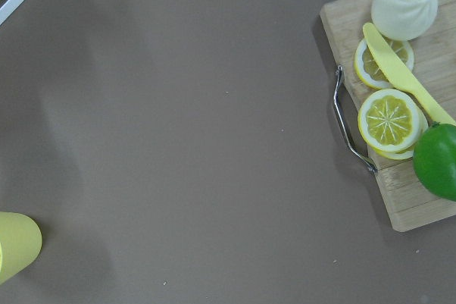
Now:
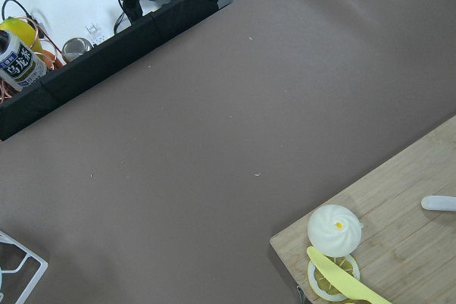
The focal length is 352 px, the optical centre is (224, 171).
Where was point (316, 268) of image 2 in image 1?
[367, 48]
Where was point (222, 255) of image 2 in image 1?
[259, 14]
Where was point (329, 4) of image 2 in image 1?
out of view
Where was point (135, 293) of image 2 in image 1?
[148, 32]
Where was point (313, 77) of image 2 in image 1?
out of view
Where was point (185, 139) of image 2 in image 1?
out of view
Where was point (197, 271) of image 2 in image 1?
[226, 25]
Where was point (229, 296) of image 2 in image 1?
[257, 62]
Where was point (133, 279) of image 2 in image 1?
[149, 16]
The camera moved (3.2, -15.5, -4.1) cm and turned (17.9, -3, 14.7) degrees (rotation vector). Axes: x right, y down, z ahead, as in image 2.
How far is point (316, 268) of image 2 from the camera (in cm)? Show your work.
Match in image 1: (367, 48)
Lens distortion: small
Corrected for the turn = (367, 48) rotated by (-17.9, 3, -14.7) degrees = (357, 128)
Parallax in y = 128 − 268 = -140 px
Pixels from centre = 128 − 171 = -43 px
Depth = (focal length × move down − pixels from centre × move ahead) ÷ parallax = (352 × (-15.5) − (-43) × (-4.1)) ÷ (-140) = (-5456 − 176.3) ÷ (-140) = -5632.3 ÷ (-140) = 40.2 cm
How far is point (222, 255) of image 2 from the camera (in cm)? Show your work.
Match in image 1: (259, 14)
Lens distortion: small
Corrected for the turn = (259, 14) rotated by (-17.9, 3, -14.7) degrees = (250, 126)
Parallax in y = 126 − 255 = -129 px
Pixels from centre = 126 − 171 = -45 px
Depth = (focal length × move down − pixels from centre × move ahead) ÷ parallax = (352 × (-15.5) − (-45) × (-4.1)) ÷ (-129) = (-5456 − 184.5) ÷ (-129) = -5640.5 ÷ (-129) = 43.7 cm
